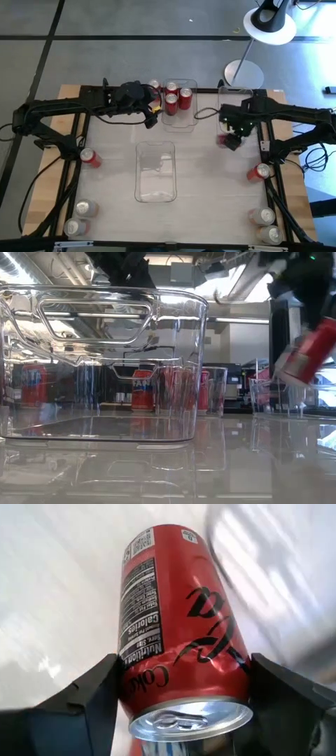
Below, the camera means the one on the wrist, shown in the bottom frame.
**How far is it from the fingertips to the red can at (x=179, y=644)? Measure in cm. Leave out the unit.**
2.3

